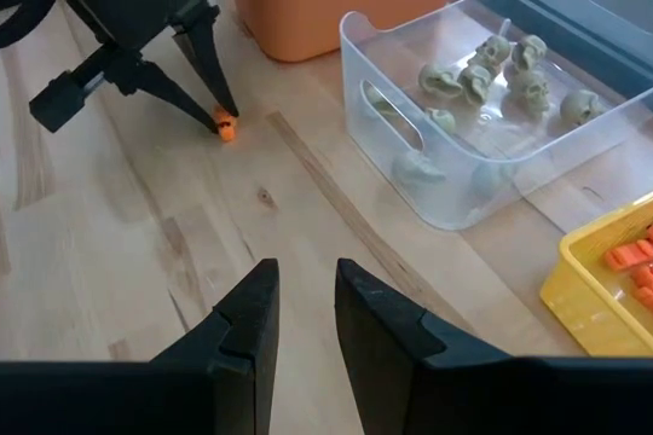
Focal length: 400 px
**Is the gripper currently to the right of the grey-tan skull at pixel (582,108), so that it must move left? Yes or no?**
No

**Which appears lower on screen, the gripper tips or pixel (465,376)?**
Pixel (465,376)

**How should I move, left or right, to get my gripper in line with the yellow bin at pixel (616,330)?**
Right

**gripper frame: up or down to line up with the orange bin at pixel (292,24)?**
Up

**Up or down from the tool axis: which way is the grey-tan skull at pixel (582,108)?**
Up

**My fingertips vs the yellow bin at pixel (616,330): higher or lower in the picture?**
Higher

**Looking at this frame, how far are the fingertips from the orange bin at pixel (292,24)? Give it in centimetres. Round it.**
Around 25 centimeters

